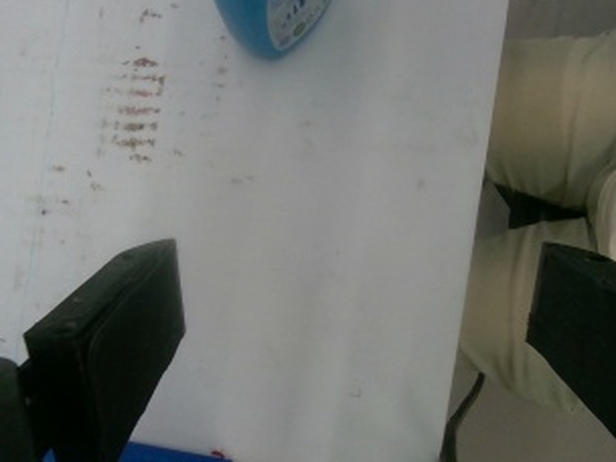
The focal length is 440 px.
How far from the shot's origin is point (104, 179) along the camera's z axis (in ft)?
1.007

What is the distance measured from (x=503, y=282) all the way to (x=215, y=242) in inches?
10.85

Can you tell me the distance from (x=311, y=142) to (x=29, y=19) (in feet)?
0.725

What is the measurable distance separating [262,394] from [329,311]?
0.073 meters

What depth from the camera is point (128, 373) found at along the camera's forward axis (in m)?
0.073

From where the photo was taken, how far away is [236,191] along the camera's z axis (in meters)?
0.301

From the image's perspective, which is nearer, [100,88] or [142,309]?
[142,309]

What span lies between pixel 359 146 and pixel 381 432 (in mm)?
193

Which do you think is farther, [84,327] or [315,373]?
[315,373]

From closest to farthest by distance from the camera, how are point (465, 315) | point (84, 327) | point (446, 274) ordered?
point (84, 327) < point (446, 274) < point (465, 315)

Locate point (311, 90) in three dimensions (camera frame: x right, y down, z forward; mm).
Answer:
(2, -96, 300)

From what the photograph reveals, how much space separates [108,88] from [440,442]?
33.4 cm

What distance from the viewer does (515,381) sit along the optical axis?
41.7 centimetres

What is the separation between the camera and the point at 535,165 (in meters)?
0.434

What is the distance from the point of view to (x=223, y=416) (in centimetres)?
29.9

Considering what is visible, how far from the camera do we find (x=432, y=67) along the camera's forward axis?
11.66 inches

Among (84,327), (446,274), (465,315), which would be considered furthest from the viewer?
(465,315)

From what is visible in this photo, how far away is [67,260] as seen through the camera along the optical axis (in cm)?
30.7

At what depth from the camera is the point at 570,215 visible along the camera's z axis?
470 mm

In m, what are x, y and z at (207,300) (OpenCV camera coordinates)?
(-0.069, 0.048, 0.301)

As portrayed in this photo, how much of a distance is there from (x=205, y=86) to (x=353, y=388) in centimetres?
23.0

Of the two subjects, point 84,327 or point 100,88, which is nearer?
point 84,327

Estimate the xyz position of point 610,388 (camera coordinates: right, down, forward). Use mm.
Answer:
(50, 26, 72)
